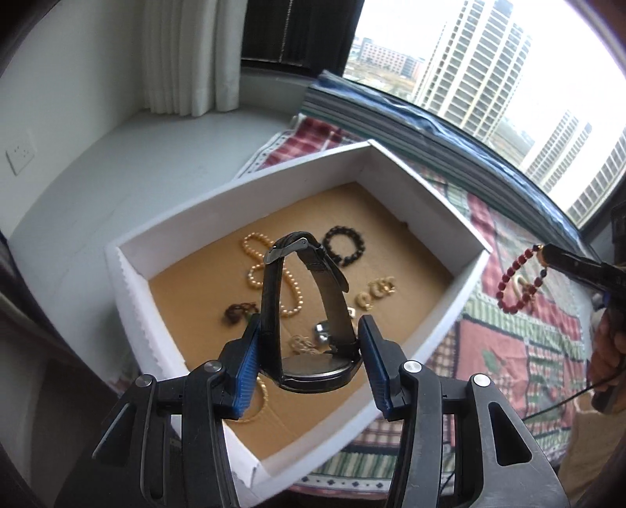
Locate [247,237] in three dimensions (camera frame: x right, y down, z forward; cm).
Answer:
(-9.9, -3.5, 36.9)

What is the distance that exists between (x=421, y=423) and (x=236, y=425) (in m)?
0.26

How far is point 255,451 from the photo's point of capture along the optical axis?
21.4 centimetres

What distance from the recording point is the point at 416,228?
1.444 feet

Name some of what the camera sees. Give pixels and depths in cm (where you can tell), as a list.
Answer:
- pearl necklace (299, 301)
- black wristwatch (313, 367)
- white jewelry box (423, 184): 38.4 cm
- black bead bracelet (344, 246)

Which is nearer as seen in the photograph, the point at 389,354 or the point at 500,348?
the point at 389,354

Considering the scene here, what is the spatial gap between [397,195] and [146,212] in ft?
1.60

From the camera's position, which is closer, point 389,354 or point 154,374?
point 389,354

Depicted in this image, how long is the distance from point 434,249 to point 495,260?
0.757 feet

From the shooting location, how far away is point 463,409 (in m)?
0.06

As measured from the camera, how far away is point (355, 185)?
49.5cm

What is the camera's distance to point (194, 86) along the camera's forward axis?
1.653 feet

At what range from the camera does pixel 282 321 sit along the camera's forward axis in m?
0.31

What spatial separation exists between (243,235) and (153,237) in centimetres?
14.9

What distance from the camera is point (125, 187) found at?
39.9 centimetres

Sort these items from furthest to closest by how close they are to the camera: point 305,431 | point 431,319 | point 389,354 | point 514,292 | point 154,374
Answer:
point 514,292, point 431,319, point 305,431, point 154,374, point 389,354

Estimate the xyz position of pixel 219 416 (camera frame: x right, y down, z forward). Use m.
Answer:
(-0.030, 0.051, 0.062)

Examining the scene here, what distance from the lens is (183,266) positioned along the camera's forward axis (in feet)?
1.06
